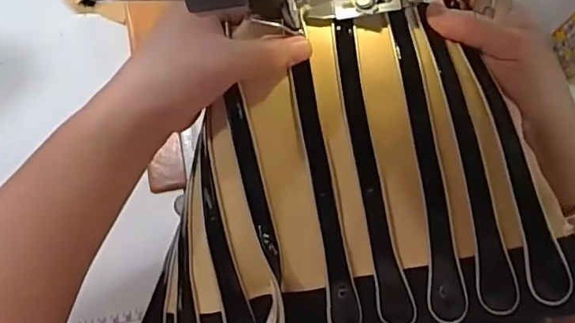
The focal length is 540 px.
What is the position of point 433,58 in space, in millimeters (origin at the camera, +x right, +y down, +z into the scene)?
(90, -63, 321)

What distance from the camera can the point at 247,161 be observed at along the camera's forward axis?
32.7 centimetres

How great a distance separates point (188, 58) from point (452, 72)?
156 mm

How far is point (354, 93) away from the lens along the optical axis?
1.060 feet

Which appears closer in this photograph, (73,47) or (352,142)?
(352,142)

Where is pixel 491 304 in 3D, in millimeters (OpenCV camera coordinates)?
(119, 83, 314)

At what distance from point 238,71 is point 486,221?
16.5cm

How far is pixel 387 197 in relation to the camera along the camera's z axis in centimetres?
32.1

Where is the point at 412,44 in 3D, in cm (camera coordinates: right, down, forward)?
(7.7, -7.2, 32.4)

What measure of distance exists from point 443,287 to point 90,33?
1.414 feet

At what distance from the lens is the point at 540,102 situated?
32.4cm

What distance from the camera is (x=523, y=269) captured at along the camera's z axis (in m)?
0.305

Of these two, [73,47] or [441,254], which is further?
[73,47]

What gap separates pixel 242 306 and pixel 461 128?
0.562 feet

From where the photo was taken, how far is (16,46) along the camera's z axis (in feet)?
1.805

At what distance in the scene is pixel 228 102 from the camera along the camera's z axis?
1.063 ft

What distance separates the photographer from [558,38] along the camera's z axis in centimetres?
49.1

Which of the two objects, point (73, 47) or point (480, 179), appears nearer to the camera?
point (480, 179)

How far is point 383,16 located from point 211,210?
159mm

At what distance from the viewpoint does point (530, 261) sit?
0.996 feet

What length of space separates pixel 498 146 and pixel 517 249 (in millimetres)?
60
